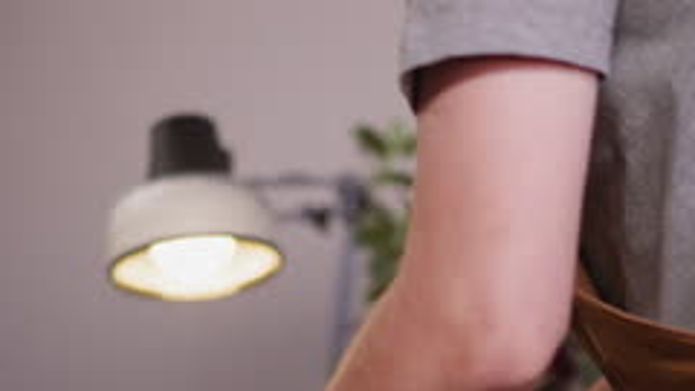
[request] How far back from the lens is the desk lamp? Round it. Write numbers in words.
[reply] Two hundred seventeen centimetres.
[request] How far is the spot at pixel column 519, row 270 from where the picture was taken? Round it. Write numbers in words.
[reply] One hundred forty-six centimetres.
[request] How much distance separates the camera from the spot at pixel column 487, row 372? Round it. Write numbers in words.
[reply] One hundred forty-eight centimetres.
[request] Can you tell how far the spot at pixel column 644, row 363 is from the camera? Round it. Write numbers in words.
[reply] One hundred fifty-seven centimetres.
